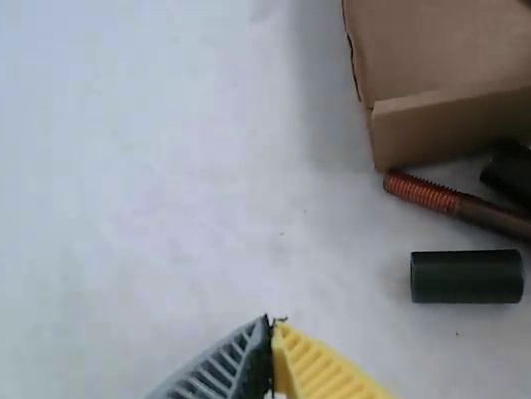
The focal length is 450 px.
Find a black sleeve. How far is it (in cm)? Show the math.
Pixel: (466, 277)
Endpoints: (467, 251), (467, 303)
Size in the image = 303 - 251 = 52 px
True size ≈ 1.8 cm
Distance = focal length × true size / size in the image = 450 × 1.8 / 52 = 15.6 cm
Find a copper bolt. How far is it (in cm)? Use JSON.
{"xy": [486, 212], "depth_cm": 16.2}
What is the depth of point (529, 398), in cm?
14.3
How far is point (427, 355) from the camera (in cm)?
15.5
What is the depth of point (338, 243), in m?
0.18
